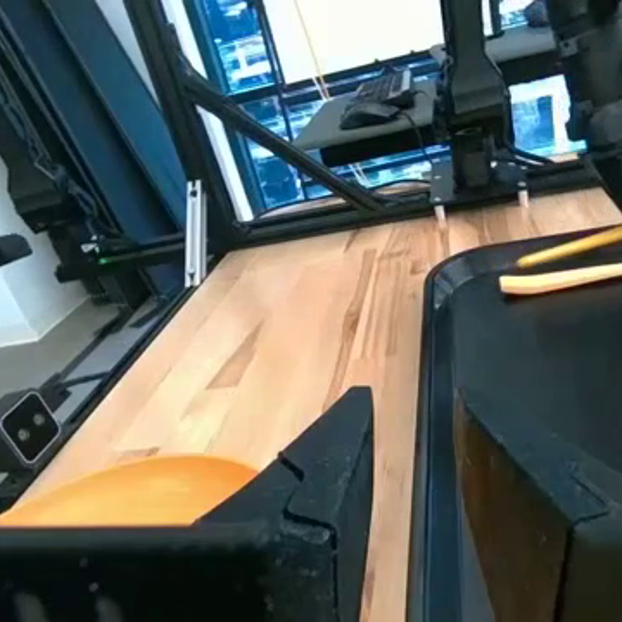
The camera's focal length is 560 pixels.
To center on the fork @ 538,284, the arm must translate right.
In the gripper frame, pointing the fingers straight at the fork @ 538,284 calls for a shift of 0.139 meters to the right and 0.094 meters down.
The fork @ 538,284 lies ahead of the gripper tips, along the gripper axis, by 0.375 meters.
